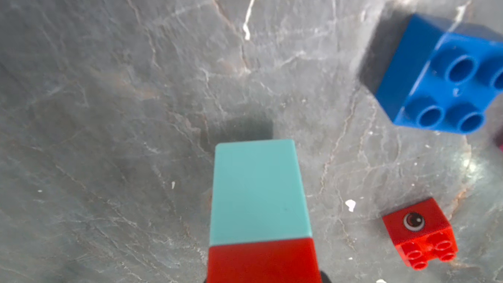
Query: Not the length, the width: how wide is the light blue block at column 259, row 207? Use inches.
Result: About 1.2 in.
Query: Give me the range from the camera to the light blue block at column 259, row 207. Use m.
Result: The light blue block at column 259, row 207 sits about 0.081 m away.
